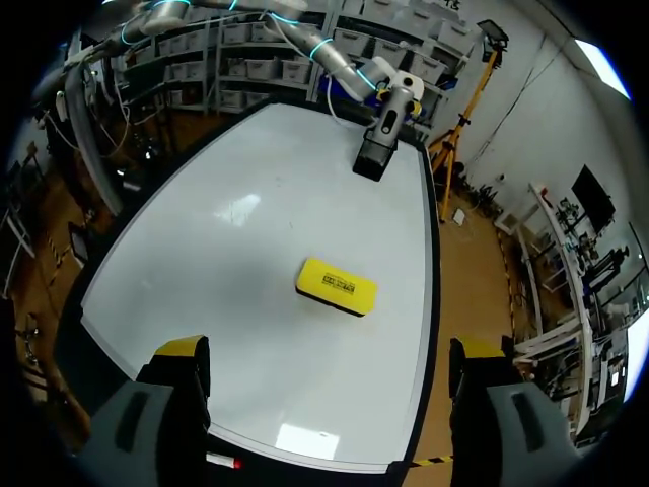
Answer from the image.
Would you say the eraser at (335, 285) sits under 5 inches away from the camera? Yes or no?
no
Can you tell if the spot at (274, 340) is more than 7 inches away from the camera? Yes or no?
yes
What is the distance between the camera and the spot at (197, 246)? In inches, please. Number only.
11.8
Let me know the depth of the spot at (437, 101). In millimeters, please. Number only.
1547
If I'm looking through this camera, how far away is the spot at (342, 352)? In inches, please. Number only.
10.4
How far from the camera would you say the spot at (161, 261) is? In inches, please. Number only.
10.5
